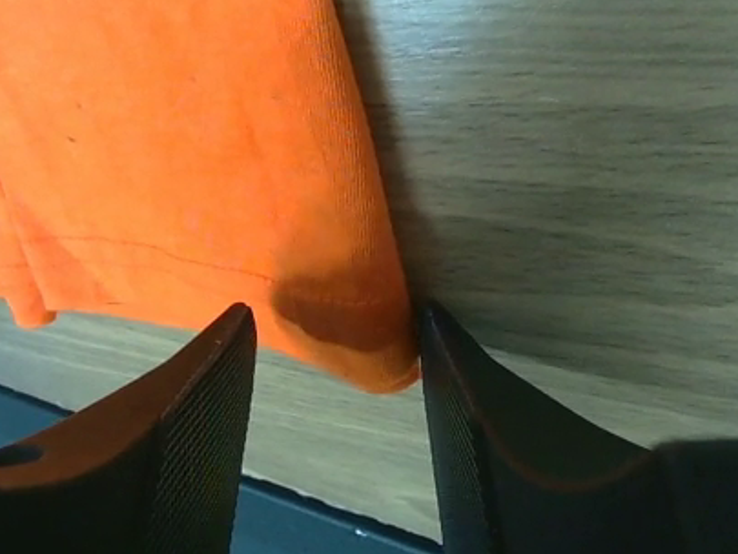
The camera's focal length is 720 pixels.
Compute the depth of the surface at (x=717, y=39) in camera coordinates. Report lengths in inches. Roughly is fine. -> 4
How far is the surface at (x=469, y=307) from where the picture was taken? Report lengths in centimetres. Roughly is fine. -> 14
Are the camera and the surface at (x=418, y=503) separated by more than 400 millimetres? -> no
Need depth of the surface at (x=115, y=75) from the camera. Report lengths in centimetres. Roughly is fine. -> 14
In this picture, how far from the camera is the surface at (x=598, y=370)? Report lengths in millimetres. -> 139
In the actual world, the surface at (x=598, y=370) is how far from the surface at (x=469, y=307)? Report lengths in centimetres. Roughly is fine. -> 3
